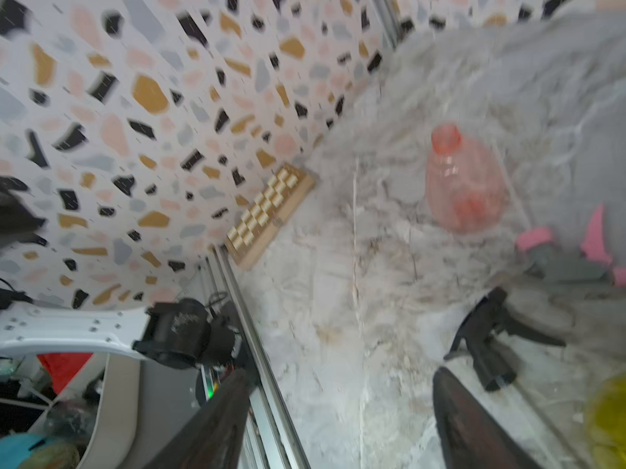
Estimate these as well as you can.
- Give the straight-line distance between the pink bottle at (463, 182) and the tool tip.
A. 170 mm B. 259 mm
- B.
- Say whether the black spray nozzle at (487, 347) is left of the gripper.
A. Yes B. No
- B.
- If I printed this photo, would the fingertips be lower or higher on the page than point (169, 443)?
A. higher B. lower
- A.
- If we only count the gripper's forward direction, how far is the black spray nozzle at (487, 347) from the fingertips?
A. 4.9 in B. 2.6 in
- A.
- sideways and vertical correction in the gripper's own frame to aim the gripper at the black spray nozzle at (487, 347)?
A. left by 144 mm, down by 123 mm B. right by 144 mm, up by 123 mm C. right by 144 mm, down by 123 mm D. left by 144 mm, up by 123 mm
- C.
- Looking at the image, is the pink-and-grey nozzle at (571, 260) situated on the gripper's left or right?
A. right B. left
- A.
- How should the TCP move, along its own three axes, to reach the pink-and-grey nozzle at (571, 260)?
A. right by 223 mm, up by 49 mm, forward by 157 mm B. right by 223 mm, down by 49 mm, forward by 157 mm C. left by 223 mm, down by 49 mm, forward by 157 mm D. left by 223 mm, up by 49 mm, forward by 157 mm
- B.
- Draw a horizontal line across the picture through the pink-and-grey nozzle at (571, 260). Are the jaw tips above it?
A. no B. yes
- A.
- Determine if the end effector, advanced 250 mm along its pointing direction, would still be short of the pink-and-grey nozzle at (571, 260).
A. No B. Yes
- A.
